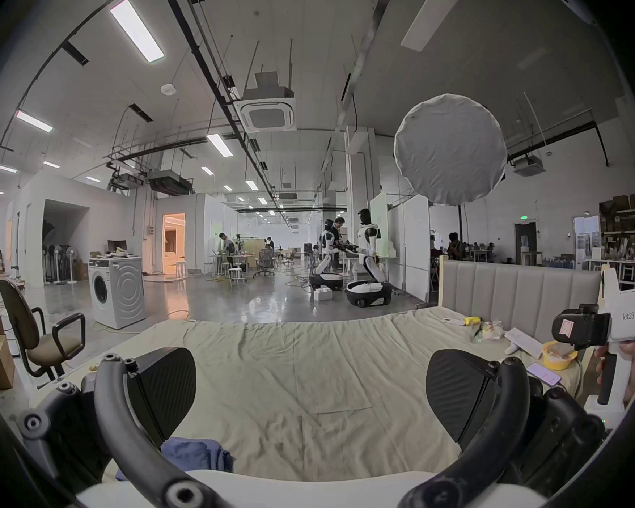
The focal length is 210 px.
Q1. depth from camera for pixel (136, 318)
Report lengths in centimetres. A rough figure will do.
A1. 186

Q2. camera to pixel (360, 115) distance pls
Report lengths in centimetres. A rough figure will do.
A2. 518

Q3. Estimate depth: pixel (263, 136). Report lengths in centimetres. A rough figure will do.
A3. 645

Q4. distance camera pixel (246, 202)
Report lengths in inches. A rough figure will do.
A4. 298

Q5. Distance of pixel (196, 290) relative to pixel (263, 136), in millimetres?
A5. 5602

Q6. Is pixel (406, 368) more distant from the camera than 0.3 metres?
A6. yes

